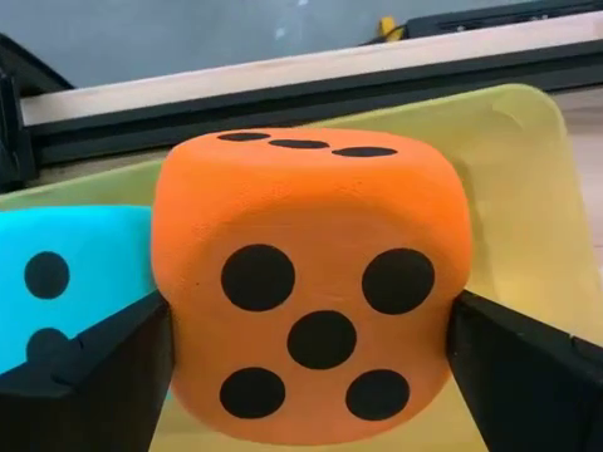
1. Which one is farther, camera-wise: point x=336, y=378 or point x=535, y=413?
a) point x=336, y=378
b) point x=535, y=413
a)
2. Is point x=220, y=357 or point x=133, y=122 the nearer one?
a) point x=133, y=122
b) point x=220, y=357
b)
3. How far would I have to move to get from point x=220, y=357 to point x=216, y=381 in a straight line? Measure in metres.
0.007 meters
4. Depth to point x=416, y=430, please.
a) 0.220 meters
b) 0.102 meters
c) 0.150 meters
a)
